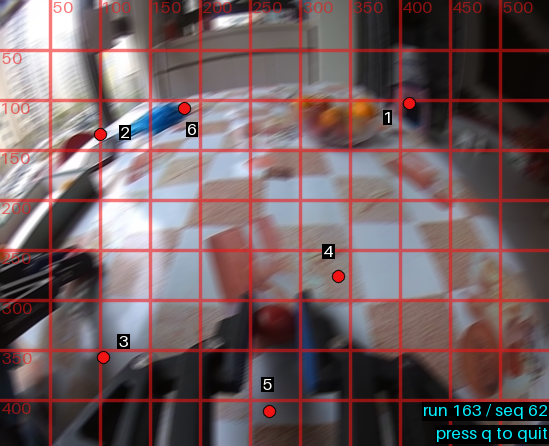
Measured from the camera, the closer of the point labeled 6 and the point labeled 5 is the point labeled 5.
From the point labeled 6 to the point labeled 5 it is 0.606 metres.
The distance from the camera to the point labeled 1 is 1.305 metres.
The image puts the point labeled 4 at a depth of 0.139 metres.
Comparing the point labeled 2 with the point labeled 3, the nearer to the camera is the point labeled 3.
